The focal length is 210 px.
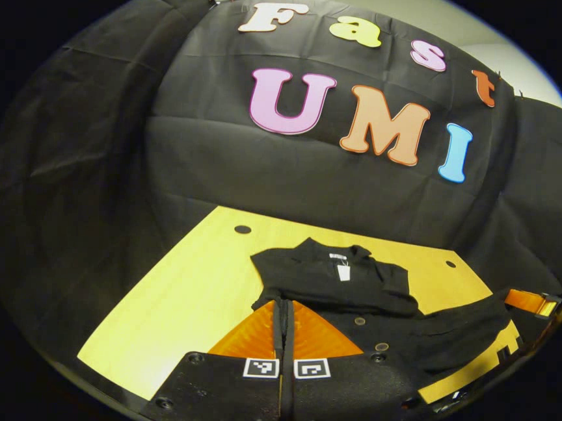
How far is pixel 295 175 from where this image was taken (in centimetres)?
73.4

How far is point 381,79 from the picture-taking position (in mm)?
554

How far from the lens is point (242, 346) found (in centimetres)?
7.9

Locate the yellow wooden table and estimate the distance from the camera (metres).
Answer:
(175, 301), 0.301 metres

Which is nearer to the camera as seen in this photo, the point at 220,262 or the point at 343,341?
the point at 343,341

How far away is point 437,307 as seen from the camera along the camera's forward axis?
0.368m

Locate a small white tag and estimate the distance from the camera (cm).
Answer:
(343, 272), 45.2 cm

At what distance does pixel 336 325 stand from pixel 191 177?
75.6cm

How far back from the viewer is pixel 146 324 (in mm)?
231

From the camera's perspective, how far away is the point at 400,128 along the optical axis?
2.005ft

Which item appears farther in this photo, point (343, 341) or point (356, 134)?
point (356, 134)

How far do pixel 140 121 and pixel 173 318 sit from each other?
79.5 centimetres

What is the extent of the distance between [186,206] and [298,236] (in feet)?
1.636

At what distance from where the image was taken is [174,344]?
21.7 cm

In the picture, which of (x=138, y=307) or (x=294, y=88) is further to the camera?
(x=294, y=88)

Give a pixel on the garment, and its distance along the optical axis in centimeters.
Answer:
(365, 295), 34.3 centimeters

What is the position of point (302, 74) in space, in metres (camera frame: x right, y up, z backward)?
(0.075, 0.564, -0.594)

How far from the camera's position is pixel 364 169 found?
2.272ft

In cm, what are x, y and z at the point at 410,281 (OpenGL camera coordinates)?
(37.7, -23.6, -48.5)

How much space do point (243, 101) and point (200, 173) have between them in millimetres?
362
